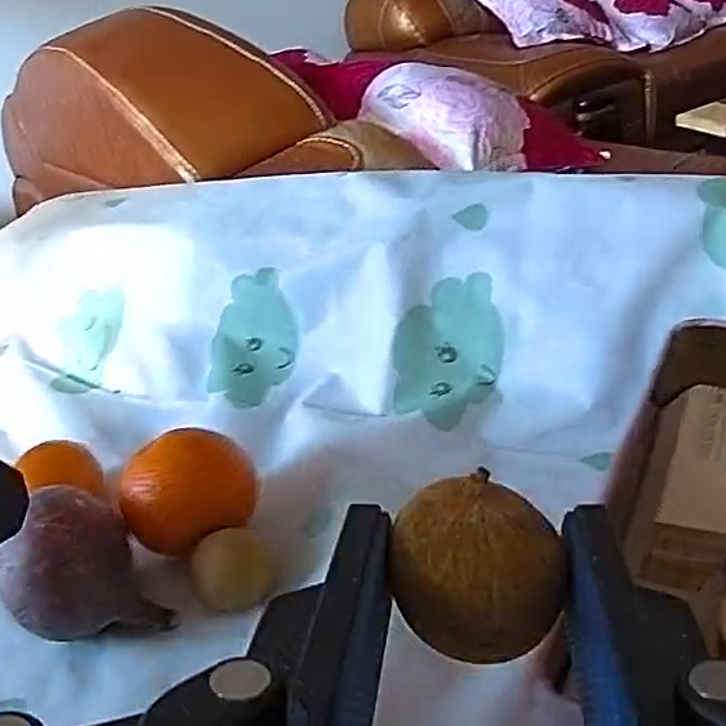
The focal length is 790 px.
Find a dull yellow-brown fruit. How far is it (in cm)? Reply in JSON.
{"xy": [477, 569], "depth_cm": 11.0}
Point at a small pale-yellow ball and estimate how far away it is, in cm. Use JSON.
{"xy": [232, 569], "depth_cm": 22.1}
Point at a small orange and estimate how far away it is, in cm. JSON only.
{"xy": [62, 466], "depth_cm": 25.4}
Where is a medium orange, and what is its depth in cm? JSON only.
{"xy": [187, 489], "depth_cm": 22.9}
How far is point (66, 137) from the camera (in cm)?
138.0
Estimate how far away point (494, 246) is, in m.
0.311
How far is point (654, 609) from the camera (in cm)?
9.5
